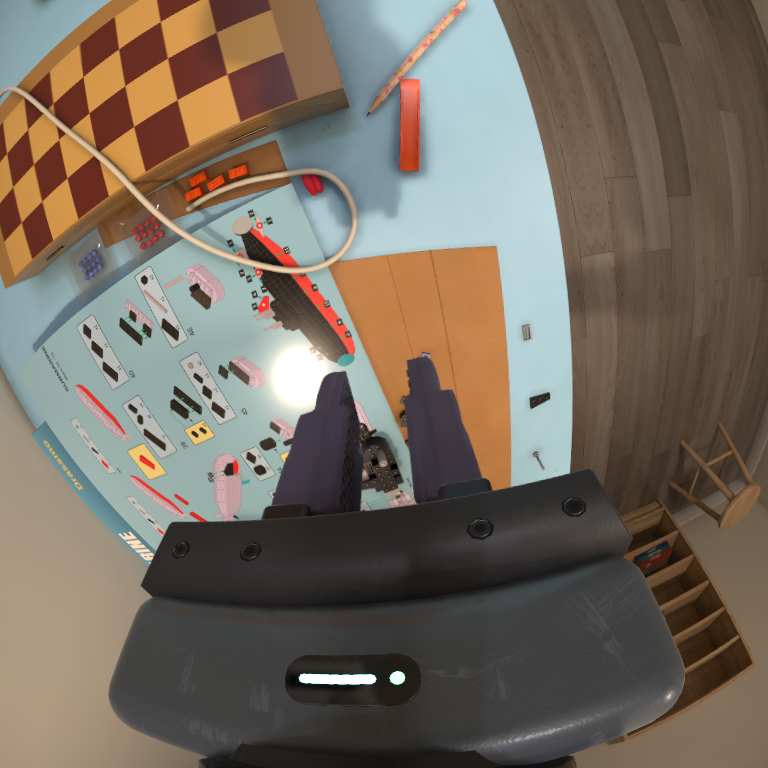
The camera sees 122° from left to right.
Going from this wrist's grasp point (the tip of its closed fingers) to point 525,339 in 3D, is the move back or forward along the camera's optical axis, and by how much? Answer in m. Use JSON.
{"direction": "forward", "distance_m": 0.176}

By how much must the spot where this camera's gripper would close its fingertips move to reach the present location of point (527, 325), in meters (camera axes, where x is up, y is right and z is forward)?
(0.060, 0.138, 0.169)

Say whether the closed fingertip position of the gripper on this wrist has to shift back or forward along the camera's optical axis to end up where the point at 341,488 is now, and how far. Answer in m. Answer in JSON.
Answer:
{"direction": "back", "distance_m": 0.050}

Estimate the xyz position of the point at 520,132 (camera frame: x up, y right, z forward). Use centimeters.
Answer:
(21.5, 11.7, 24.0)

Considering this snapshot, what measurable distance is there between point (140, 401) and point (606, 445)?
1632mm

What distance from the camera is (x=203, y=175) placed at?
0.244 metres

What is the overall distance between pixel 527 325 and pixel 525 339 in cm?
1.4

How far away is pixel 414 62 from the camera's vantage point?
0.208m

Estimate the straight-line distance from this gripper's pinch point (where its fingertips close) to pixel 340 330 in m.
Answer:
0.180

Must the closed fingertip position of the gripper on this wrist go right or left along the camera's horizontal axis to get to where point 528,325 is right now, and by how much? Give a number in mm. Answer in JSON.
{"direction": "right", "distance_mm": 139}

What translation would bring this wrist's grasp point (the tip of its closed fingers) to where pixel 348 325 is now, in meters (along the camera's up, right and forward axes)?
(0.057, -0.031, 0.167)

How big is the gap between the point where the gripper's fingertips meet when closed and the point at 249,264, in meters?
0.189

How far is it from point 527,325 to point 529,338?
0.58 inches

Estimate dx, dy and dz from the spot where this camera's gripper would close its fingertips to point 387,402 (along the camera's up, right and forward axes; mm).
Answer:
(-15, 4, 207)

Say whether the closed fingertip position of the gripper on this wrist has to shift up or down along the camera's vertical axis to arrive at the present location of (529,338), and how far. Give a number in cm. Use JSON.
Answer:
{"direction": "up", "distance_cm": 4.9}

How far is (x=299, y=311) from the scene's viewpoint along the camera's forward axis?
30.7cm

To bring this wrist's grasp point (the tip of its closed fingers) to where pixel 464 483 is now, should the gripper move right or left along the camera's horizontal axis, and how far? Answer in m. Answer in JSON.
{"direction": "right", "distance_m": 0.019}

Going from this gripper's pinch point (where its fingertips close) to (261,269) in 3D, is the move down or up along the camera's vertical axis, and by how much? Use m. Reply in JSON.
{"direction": "up", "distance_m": 0.102}

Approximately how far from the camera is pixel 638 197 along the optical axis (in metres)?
0.872

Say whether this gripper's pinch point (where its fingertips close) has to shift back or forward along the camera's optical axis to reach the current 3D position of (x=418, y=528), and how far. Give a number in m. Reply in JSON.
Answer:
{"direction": "back", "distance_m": 0.093}
